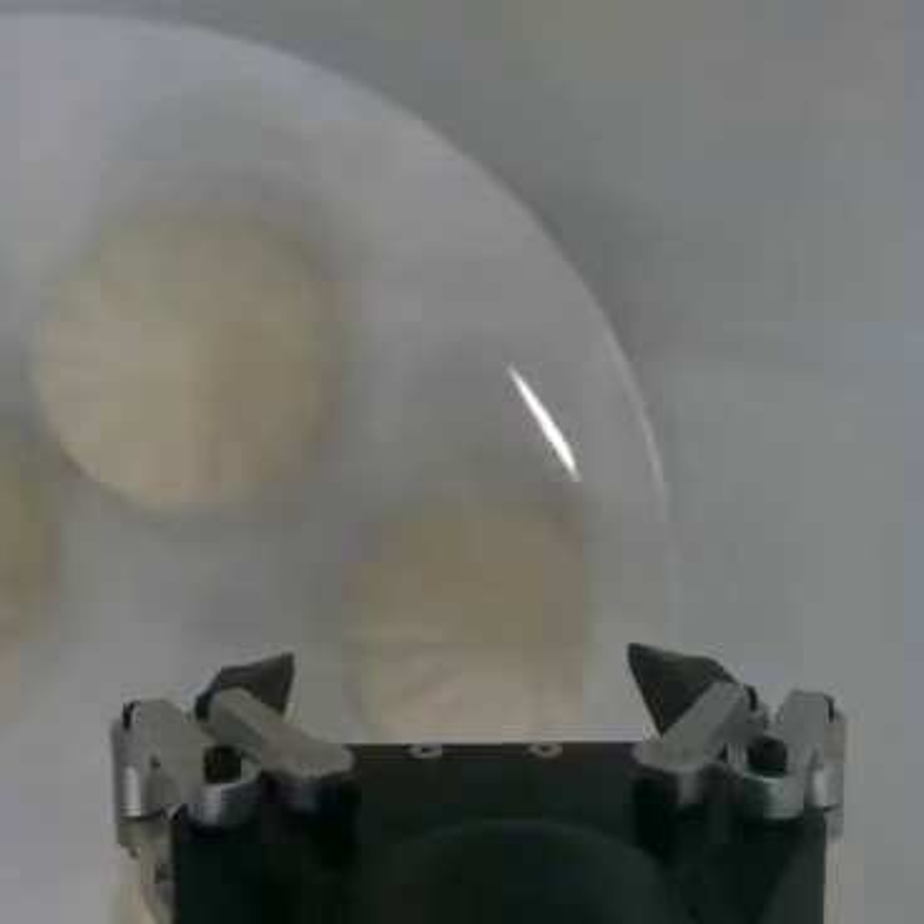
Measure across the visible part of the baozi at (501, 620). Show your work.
True size ≈ 8.0 cm
Edge pixels: (347, 620), (586, 620)
Size in pixels = 586 - 347 = 239 px
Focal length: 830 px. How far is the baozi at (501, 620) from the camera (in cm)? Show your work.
Distance from the camera = focal length × true size / size in pixels = 830 × 8.0 / 239 = 27.8 cm
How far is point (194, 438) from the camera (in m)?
0.237
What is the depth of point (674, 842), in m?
0.141
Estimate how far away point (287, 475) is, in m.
0.246
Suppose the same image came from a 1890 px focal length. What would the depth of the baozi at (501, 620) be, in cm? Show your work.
Distance from the camera = focal length × true size / size in pixels = 1890 × 8.0 / 239 = 63.3 cm
